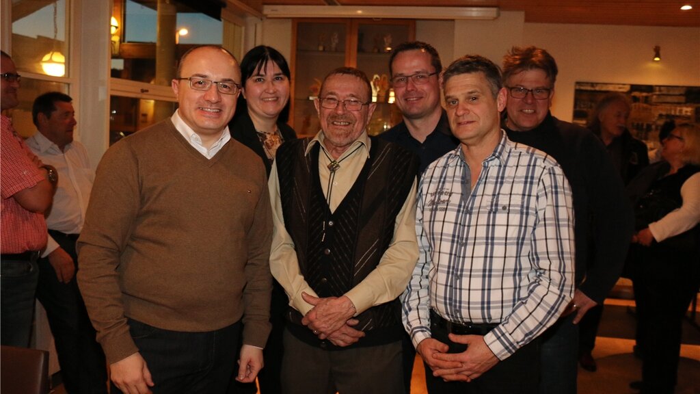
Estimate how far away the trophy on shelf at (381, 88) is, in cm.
612.1
